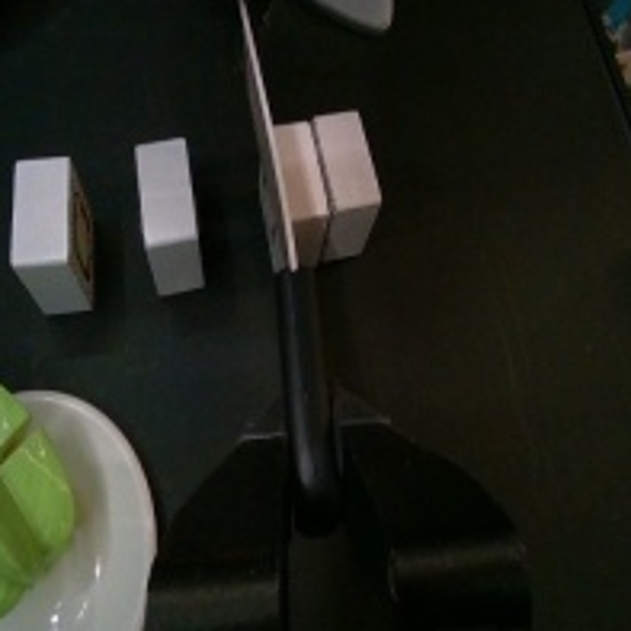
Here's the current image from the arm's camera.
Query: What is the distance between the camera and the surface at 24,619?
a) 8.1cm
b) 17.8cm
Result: b)
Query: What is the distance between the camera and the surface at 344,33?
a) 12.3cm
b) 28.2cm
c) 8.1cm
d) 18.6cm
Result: b)
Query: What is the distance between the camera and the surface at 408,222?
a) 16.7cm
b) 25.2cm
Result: b)
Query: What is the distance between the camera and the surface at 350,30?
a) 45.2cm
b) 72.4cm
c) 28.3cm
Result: c)
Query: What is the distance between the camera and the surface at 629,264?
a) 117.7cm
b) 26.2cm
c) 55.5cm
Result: b)
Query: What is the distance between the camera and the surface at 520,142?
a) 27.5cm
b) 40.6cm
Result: a)
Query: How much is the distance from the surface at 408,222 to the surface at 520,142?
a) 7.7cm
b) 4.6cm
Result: a)
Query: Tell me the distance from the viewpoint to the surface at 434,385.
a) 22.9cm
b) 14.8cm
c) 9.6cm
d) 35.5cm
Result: a)
